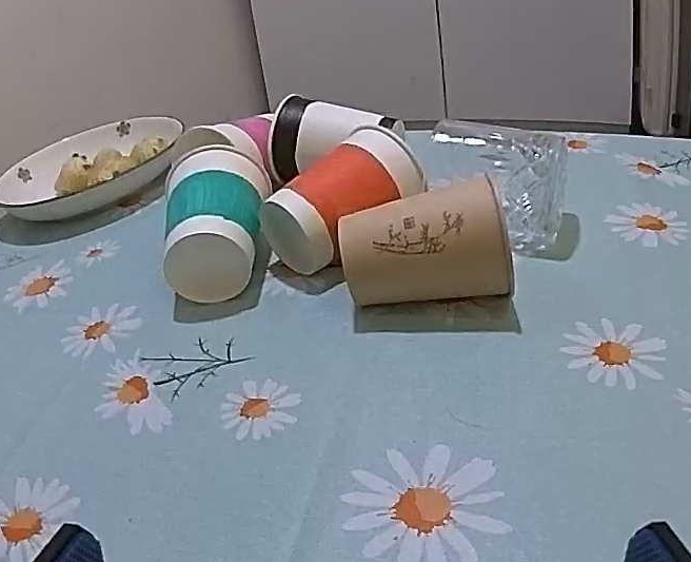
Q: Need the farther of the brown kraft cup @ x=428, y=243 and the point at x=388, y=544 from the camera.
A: The brown kraft cup @ x=428, y=243
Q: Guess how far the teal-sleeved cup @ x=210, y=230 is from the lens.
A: 37.0 cm
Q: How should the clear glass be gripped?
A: Gently and securely; it could break.
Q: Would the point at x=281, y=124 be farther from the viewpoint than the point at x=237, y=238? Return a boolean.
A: True
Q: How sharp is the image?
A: It is somewhat soft and grainy, but the objects are still clear.
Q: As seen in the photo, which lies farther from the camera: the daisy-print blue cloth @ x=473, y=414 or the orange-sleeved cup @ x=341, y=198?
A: The orange-sleeved cup
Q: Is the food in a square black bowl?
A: No, it's in an oval white dish.
